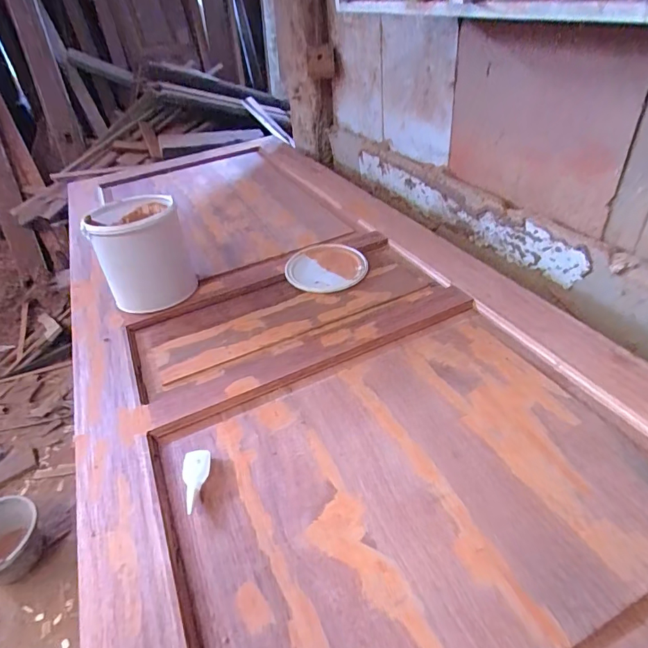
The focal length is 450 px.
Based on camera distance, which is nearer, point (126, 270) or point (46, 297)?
point (126, 270)

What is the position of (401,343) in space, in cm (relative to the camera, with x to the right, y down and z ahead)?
(13.7, 3.4, 79.2)

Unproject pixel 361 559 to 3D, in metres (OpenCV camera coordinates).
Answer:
(0.043, 0.268, 0.510)

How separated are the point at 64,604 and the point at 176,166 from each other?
59.60 inches

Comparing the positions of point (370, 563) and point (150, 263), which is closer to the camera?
point (370, 563)

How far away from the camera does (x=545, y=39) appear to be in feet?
2.84

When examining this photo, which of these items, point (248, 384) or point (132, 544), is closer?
point (132, 544)

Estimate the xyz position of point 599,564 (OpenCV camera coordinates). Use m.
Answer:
(0.291, 0.254, 0.474)

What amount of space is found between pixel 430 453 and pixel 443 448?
0.063ft

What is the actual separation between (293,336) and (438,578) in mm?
475

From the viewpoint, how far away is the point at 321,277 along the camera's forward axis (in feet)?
3.20

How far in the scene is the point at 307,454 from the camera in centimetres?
63.0

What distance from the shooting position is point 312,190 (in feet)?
4.77

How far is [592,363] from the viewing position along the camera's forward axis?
70.1 cm

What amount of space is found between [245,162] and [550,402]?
4.945ft

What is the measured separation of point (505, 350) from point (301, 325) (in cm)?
37.0

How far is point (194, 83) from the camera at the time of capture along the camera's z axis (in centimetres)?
243.1

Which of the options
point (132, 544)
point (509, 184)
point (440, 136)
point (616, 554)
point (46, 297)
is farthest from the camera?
point (46, 297)

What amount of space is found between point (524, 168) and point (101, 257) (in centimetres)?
94.4

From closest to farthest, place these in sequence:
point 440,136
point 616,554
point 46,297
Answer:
point 616,554, point 440,136, point 46,297

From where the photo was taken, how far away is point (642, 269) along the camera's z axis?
0.82 meters

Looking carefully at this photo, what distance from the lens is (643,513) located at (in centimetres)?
50.8

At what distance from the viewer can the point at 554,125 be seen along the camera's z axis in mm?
937
